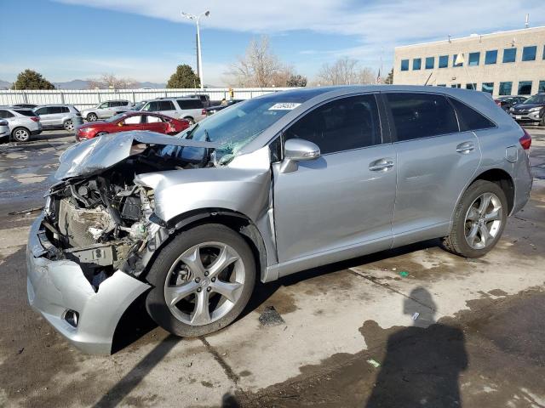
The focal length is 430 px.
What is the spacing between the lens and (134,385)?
8.65 ft

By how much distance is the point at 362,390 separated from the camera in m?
2.55

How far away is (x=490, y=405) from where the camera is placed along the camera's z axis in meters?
2.42

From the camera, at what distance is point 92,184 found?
3.55 metres

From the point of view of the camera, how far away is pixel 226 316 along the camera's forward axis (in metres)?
3.20

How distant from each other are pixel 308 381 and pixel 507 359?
4.51 feet

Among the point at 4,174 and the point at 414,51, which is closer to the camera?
the point at 4,174

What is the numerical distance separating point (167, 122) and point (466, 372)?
657 inches

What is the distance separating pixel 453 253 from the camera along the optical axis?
469 cm

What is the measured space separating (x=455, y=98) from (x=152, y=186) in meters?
3.18

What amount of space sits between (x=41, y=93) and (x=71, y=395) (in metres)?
40.4

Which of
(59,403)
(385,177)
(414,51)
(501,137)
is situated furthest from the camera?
(414,51)

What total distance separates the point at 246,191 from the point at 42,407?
70.8 inches

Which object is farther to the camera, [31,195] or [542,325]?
[31,195]

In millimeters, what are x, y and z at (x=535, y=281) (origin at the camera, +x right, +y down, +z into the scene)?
(2499, 741, 4051)

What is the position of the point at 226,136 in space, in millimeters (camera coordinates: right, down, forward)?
(-404, -590, 3709)

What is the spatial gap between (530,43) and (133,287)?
56855mm

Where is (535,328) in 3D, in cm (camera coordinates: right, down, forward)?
(199, 94, 322)

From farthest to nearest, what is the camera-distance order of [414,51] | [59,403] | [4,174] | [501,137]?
[414,51]
[4,174]
[501,137]
[59,403]

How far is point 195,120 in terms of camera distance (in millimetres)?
24547

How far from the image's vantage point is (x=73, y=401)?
2.50 metres

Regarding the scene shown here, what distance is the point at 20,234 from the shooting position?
569 centimetres
